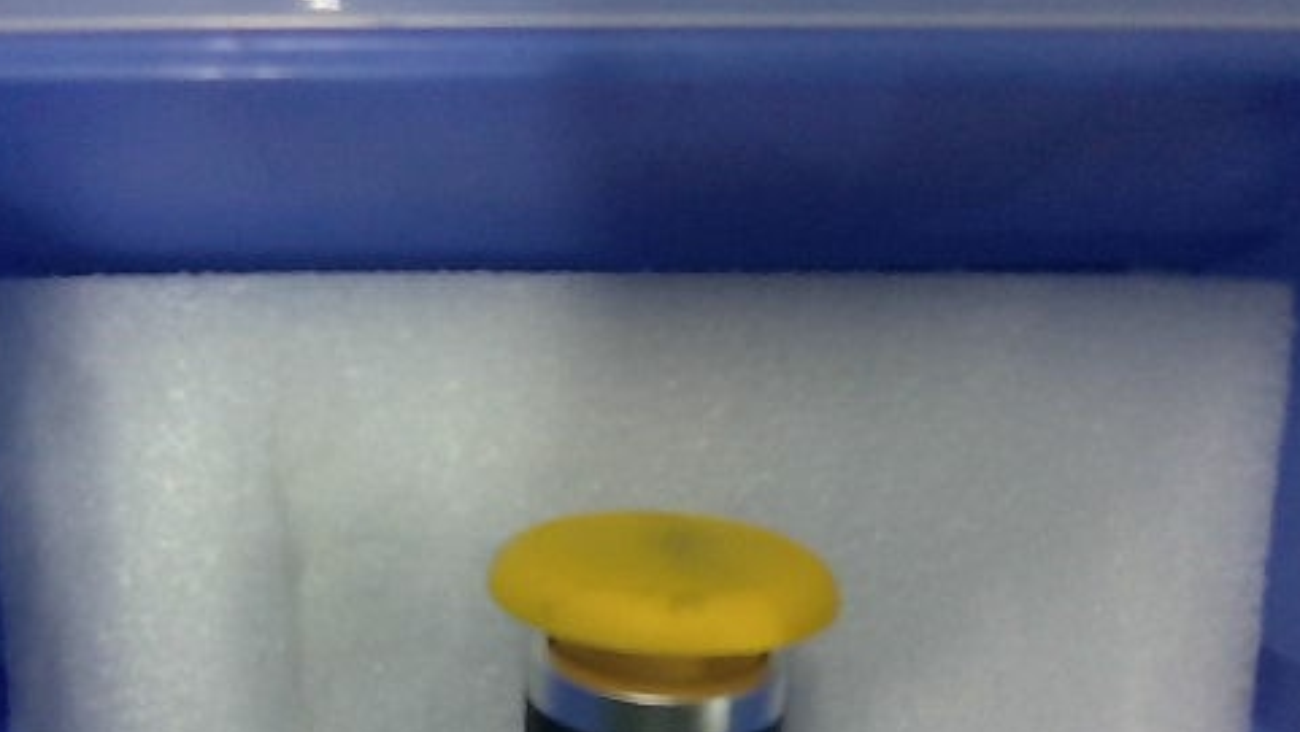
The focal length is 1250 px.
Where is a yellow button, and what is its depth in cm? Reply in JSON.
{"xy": [617, 582], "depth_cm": 14.1}
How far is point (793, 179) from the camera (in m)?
0.14
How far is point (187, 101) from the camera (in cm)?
12.4
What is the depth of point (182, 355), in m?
0.16
